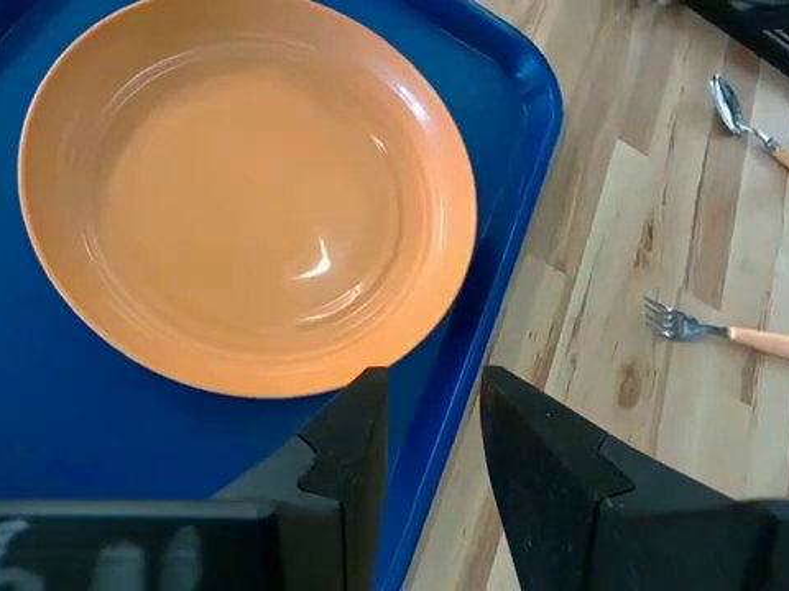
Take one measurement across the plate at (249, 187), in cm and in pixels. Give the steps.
Physical size ≈ 24.6 cm
Edge pixels: (20, 199), (475, 199)
Size in pixels = 475 - 20 = 455 px
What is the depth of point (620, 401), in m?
0.379
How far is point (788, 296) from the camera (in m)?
0.465
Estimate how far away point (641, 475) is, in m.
0.063
